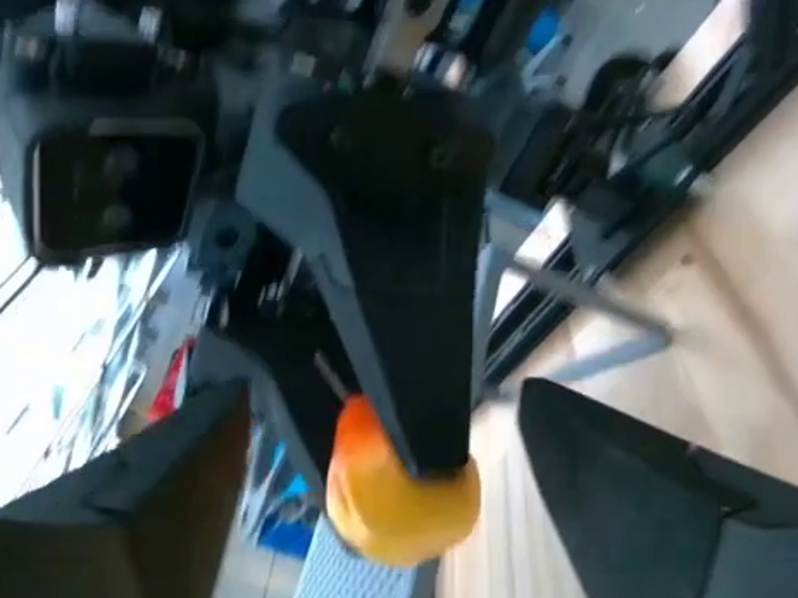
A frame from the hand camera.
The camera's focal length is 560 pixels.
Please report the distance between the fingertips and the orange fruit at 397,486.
Distance from the claw tips to the orange fruit at 397,486 is estimated at 1.5cm.
